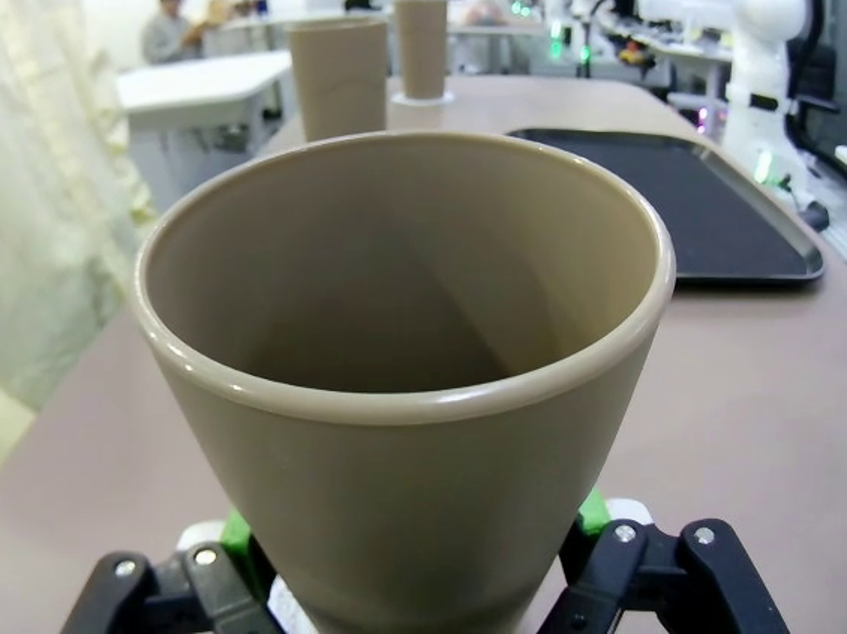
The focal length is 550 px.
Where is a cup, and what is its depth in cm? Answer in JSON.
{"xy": [339, 56], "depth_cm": 39.6}
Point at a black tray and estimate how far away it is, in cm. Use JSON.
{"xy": [735, 237], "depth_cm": 38.9}
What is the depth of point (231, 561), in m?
0.093
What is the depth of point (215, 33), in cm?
328.2
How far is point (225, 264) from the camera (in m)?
0.103
